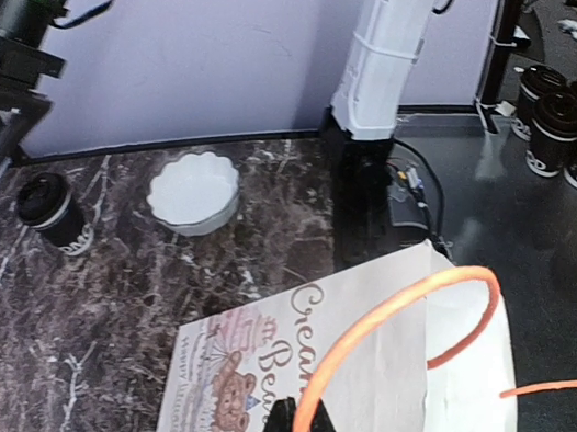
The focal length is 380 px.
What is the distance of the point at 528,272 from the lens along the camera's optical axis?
0.425 m

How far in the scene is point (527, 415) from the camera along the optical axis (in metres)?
0.321

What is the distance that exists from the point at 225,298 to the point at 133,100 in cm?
42.7

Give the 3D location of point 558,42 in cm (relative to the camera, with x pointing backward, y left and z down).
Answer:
(-217.6, -209.8, -134.7)

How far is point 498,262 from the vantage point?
17.33 inches

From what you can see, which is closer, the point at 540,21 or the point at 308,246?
the point at 308,246

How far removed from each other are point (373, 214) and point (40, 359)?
0.504 m

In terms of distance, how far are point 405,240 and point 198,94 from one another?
43.4cm

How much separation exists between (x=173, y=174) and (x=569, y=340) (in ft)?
1.948

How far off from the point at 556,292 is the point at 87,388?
24.35 inches

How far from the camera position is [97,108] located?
65.6cm

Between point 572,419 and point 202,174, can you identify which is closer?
point 572,419

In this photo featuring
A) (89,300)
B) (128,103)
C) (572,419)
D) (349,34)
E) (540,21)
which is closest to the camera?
(572,419)

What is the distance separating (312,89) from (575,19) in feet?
11.895

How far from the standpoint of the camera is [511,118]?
600mm

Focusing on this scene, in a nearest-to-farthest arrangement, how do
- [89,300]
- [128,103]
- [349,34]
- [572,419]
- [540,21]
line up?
1. [572,419]
2. [89,300]
3. [349,34]
4. [128,103]
5. [540,21]

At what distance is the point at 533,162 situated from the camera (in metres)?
0.510

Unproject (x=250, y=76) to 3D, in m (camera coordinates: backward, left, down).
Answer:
(-0.609, 0.065, -0.238)

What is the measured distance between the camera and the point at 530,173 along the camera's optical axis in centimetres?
52.2

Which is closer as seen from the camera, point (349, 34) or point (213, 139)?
point (349, 34)

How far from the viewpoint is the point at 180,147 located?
644mm

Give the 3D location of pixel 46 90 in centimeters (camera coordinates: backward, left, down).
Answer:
(-60.9, 47.8, -24.7)

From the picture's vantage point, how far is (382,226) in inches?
19.20
